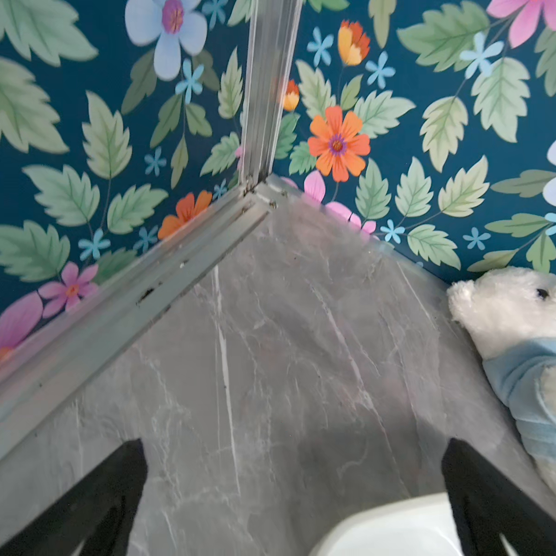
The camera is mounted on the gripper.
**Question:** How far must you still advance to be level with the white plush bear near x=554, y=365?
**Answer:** About 11.6 centimeters

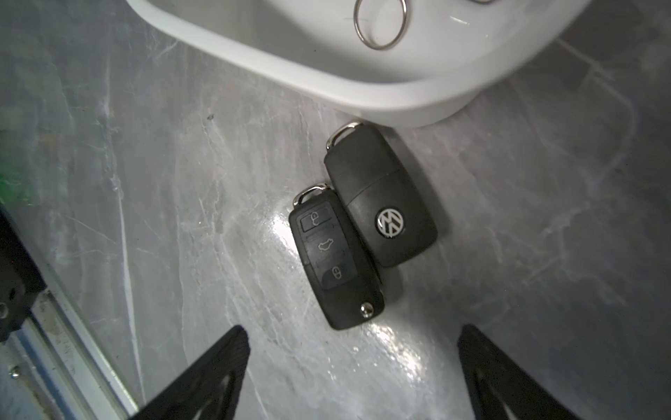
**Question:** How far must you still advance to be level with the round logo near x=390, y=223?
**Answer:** About 3.0 centimeters

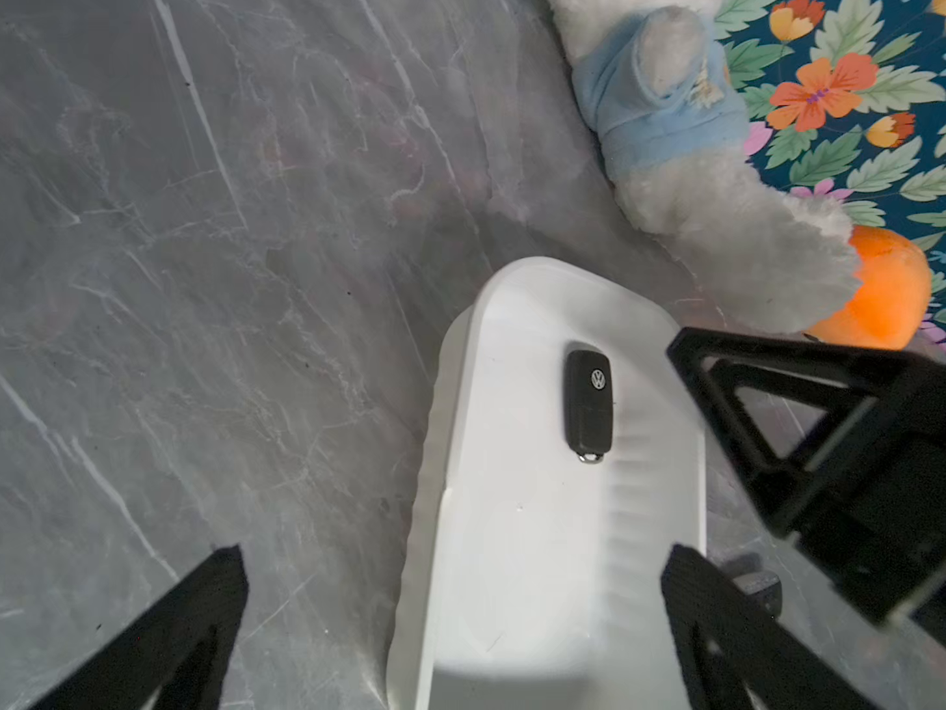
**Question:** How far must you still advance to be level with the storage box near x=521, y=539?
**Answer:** About 11.6 centimeters

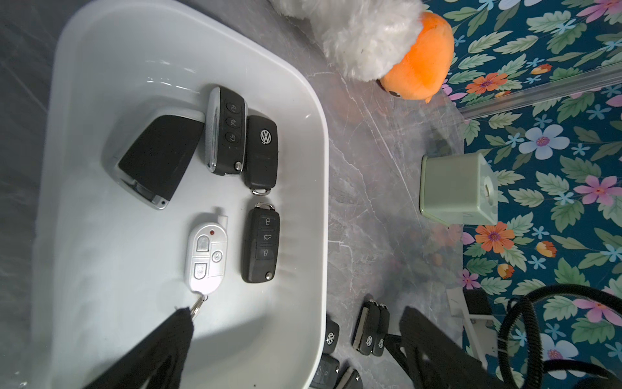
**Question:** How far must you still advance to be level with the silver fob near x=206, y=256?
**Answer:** About 7.3 centimeters

